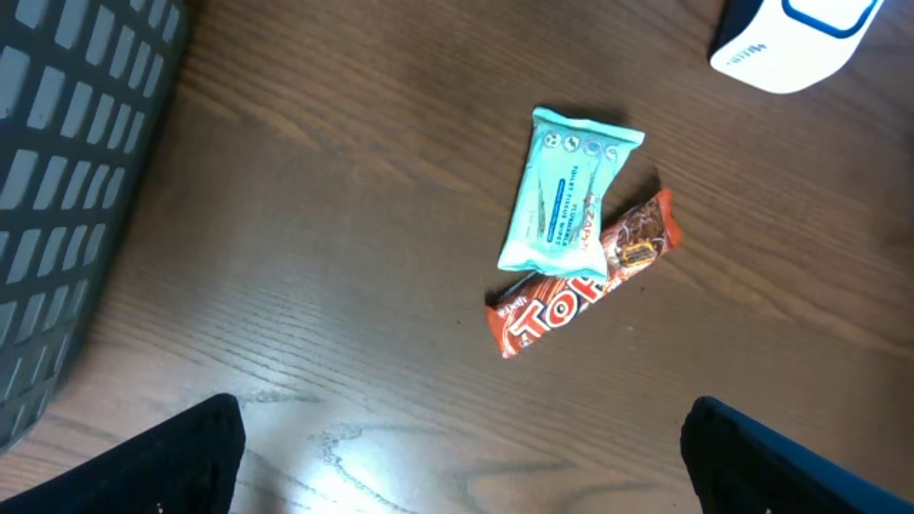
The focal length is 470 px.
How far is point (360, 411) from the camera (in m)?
0.369
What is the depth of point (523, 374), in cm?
39.1
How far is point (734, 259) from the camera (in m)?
0.422
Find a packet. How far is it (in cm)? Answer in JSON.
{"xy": [581, 149], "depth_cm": 35.0}
